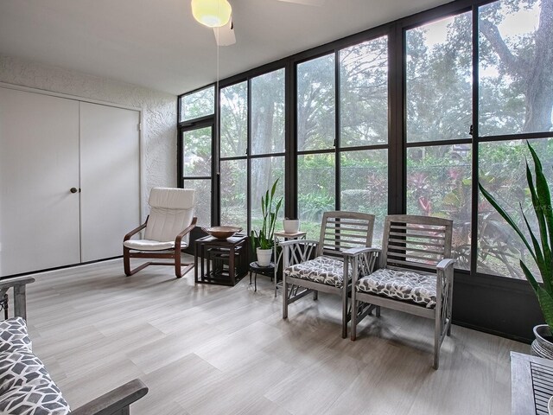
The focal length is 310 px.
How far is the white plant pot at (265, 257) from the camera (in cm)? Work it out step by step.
Opposite edges: (264, 248), (264, 266)
Physical span ≈ 20.0 cm
Apparent span = 266 − 248 = 18 px
Depth = focal length × physical span ÷ apparent span = 310 × 20.0 ÷ 18 = 344.4 cm
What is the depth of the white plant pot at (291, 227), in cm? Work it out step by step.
Opposite edges: (283, 226), (299, 226)
Physical span ≈ 16.9 cm
Apparent span = 299 − 283 = 16 px
Depth = focal length × physical span ÷ apparent span = 310 × 16.9 ÷ 16 = 327.4 cm
